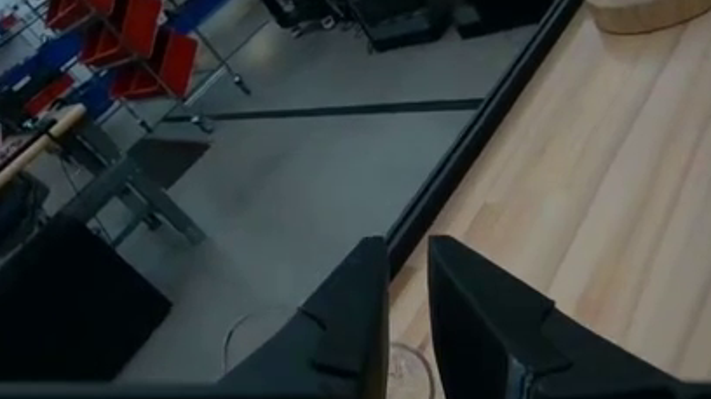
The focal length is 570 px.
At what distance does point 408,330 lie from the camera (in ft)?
1.404

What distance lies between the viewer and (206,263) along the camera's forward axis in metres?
2.533

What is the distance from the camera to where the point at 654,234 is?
36.8cm

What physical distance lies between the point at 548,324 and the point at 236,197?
2856 millimetres

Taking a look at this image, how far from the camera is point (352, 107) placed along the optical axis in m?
2.853

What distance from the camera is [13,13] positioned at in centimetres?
405.1

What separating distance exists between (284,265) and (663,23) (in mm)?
1793

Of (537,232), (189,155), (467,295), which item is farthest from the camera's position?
(189,155)

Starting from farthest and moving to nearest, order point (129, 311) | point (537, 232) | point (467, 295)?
1. point (129, 311)
2. point (537, 232)
3. point (467, 295)

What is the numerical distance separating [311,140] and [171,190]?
1.092 meters

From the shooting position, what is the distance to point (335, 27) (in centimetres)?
401.1

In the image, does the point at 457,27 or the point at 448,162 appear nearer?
the point at 448,162

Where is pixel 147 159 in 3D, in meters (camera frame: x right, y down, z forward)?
(-1.526, -0.295, 4.096)

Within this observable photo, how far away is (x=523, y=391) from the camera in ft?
0.203

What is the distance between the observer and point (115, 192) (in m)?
2.547

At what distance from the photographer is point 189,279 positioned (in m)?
2.506

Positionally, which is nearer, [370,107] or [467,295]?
[467,295]

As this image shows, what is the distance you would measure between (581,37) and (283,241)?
183.4 centimetres

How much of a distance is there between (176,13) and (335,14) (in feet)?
4.041

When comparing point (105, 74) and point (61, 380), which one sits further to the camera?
point (105, 74)

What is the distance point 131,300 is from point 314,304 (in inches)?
94.79

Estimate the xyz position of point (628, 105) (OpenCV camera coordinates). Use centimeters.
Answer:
(22.7, -7.9, 46.7)

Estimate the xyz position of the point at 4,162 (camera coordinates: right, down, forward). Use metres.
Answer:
(-1.401, -0.146, 2.211)
